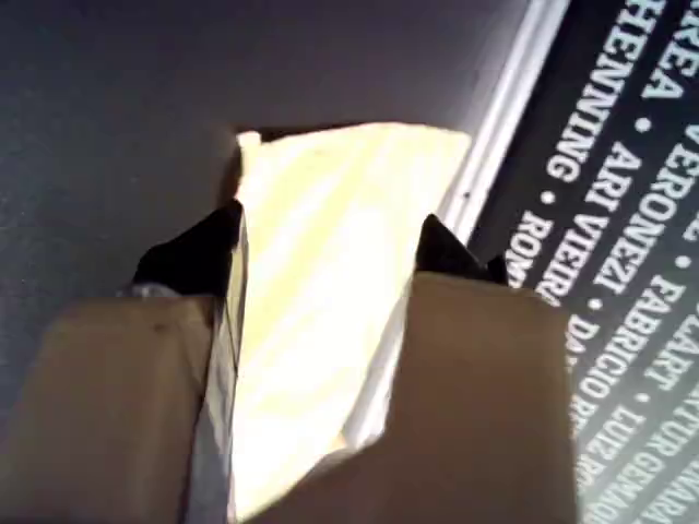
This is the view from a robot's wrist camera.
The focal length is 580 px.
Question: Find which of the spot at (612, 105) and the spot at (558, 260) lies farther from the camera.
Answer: The spot at (558, 260).

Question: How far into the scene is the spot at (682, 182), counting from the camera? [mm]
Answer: Approximately 485 millimeters.

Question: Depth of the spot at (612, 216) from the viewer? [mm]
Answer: Approximately 528 millimeters.

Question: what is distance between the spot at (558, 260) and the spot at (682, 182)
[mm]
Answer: Approximately 131 millimeters.

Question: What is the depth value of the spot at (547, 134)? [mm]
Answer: Approximately 521 millimeters.

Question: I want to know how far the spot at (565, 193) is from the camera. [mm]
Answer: Approximately 541 millimeters.

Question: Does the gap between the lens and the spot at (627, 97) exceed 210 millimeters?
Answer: Yes.

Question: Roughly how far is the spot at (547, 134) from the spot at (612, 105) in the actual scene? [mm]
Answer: Approximately 58 millimeters.

